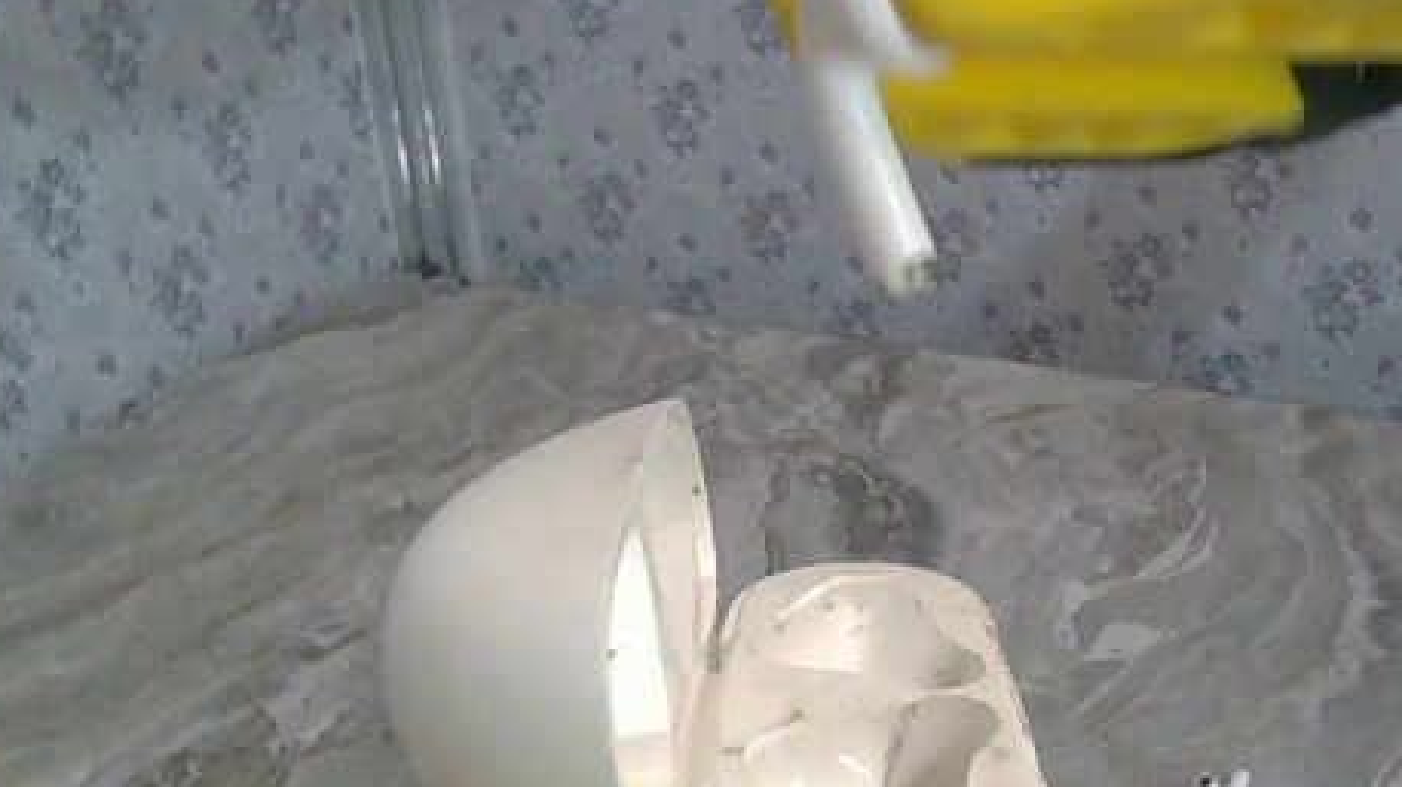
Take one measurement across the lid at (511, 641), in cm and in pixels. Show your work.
Actual size ≈ 1.7 cm
Edges: (382, 627), (705, 664)
Size in pixels = sqrt((705 - 382)^2 + (664 - 627)^2) = 325 px
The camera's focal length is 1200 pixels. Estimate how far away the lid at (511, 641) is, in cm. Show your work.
Depth = focal length * actual size / size in pixels = 1200 * 1.7 / 325 = 6.3 cm
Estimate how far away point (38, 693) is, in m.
0.422
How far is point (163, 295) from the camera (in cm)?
63.0
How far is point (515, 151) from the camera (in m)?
0.778
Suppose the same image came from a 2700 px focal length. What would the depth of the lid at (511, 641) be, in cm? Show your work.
Depth = focal length * actual size / size in pixels = 2700 * 1.7 / 325 = 14.1 cm
